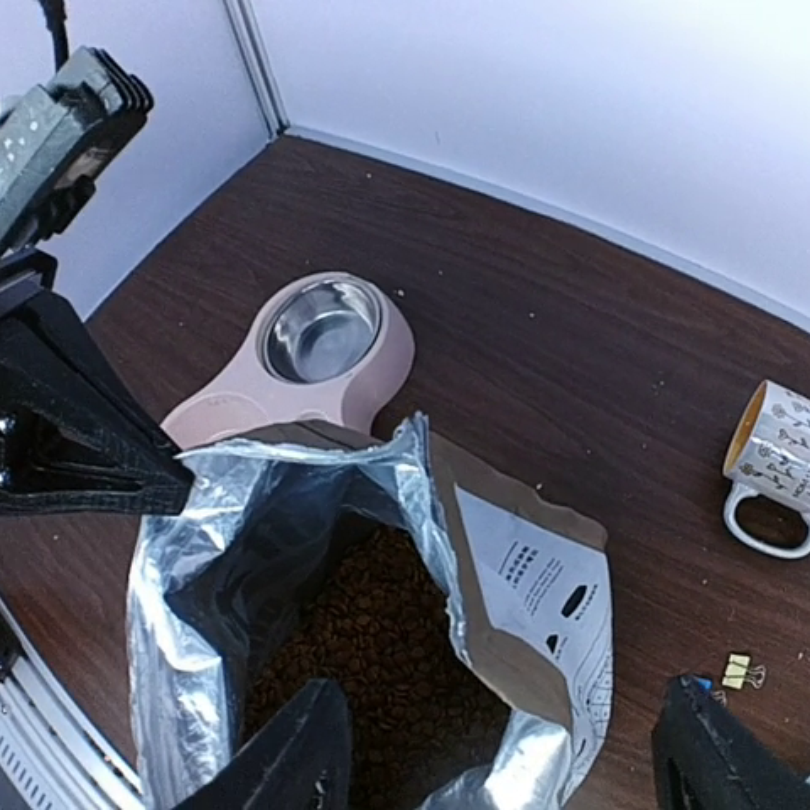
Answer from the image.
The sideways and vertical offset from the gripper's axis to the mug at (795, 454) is 9.0 in right and 4.2 in down.
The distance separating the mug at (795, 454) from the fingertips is 14.8 in.
